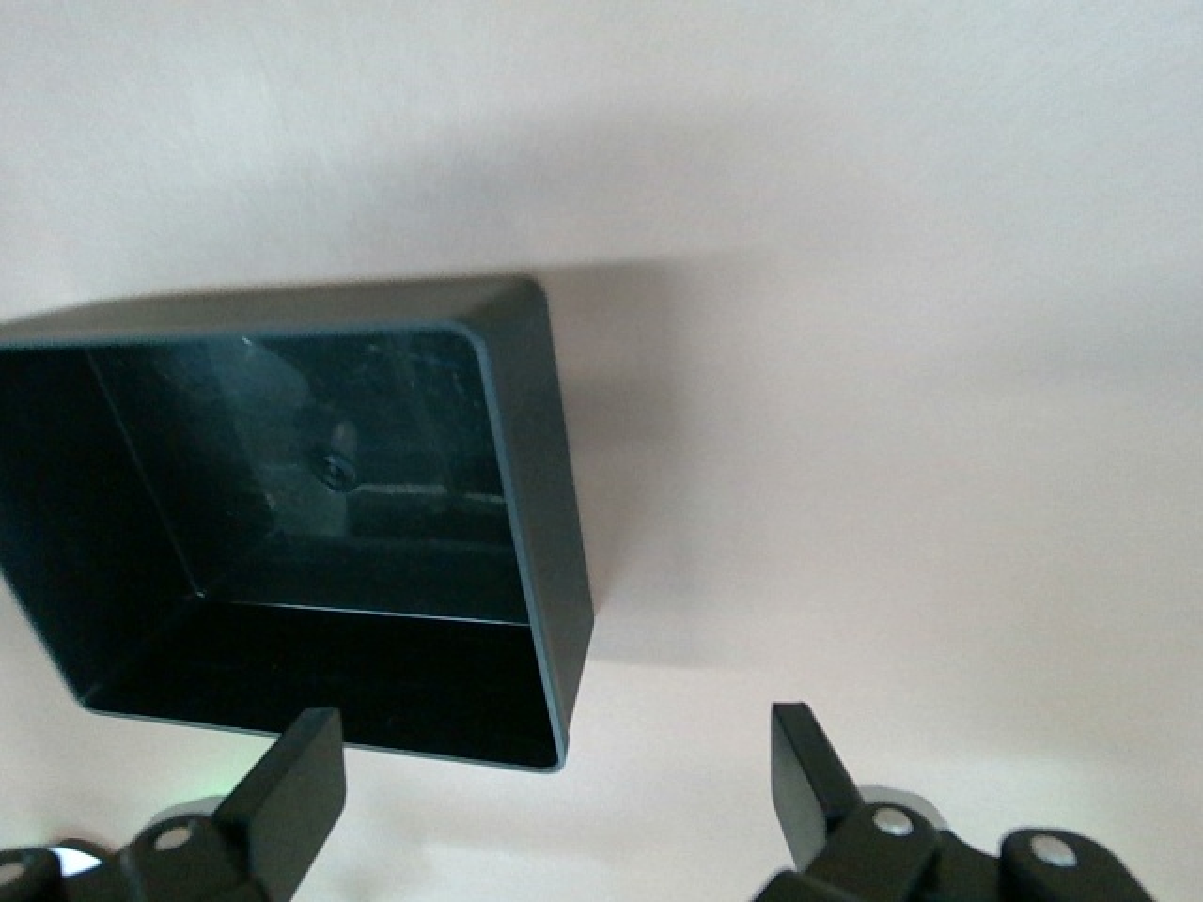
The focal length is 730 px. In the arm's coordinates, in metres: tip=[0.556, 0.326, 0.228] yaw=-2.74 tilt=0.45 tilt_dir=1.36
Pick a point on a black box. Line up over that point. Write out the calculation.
Black box: pixel (286, 498)
Going straight down, the gripper lands at: (704, 362)
Error right in the image ≈ -0.263 m
Error up in the image ≈ -0.113 m
Image right, in the arm's axes = (cos(yaw), sin(yaw)) = (cos(-2.74), sin(-2.74)) = (-0.920, -0.391)
Image up, in the arm's axes = (-sin(yaw), cos(yaw)) = (0.391, -0.920)
Move = error right · image right + error up · image up = -0.263 · (-0.920, -0.391) + (-0.113) · (0.391, -0.920) = (0.198, 0.207) m
New position = tip + move = (0.556, 0.326) + (0.198, 0.207) = (0.754, 0.533) m
Length of the move = √(0.198² + 0.207²) = 0.286 m
Already lined up (within 0.02 m)? 0.286 ≥ 0.02, so no
